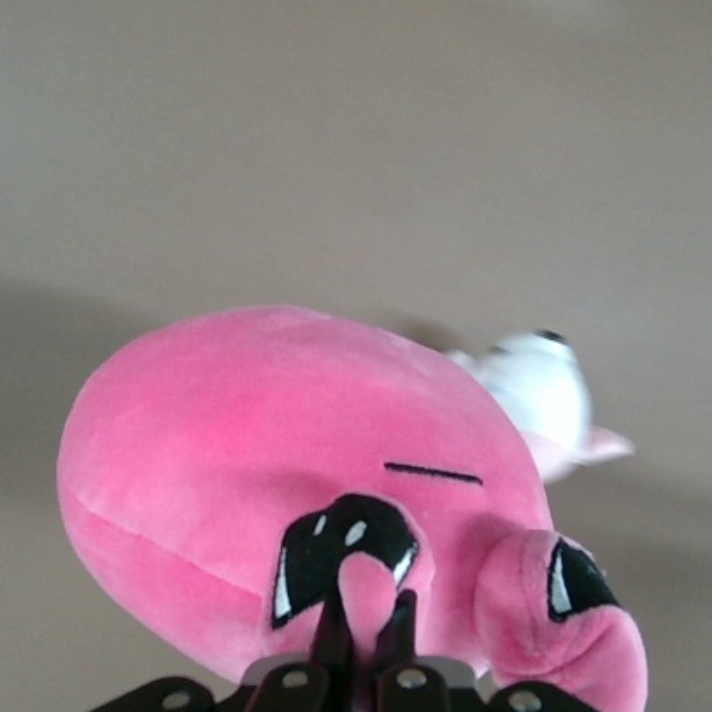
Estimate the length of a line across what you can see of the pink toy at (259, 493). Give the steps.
True size ≈ 14.6 cm
Endpoints: (58, 469), (550, 528)
Size in the image = √((550 - 58)² + (528 - 469)²) = 496 px
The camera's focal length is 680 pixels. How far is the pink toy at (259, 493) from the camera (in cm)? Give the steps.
Depth = focal length × true size / size in the image = 680 × 14.6 / 496 = 20.0 cm
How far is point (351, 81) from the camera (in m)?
0.54
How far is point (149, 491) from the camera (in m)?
0.19
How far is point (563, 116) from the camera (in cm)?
59.4
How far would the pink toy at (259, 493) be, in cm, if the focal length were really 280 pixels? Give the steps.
Depth = focal length × true size / size in the image = 280 × 14.6 / 496 = 8.2 cm
